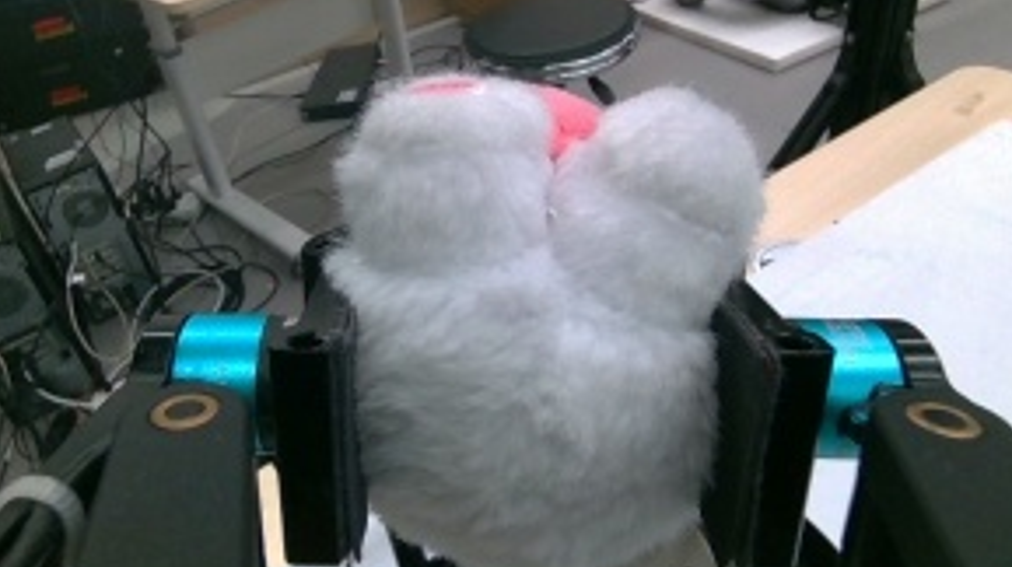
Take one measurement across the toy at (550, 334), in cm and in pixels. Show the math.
Actual size: about 4.0 cm
Edges: (357, 314), (712, 351)
Apparent size = sqrt((712 - 357)^2 + (351 - 314)^2) = 357 px
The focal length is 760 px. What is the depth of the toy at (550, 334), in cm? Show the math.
Depth = focal length * actual size / apparent size = 760 * 4.0 / 357 = 8.5 cm
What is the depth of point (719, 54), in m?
2.17
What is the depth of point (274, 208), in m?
1.87
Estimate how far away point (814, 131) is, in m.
1.44
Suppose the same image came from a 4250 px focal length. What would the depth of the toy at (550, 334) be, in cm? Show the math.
Depth = focal length * actual size / apparent size = 4250 * 4.0 / 357 = 47.6 cm
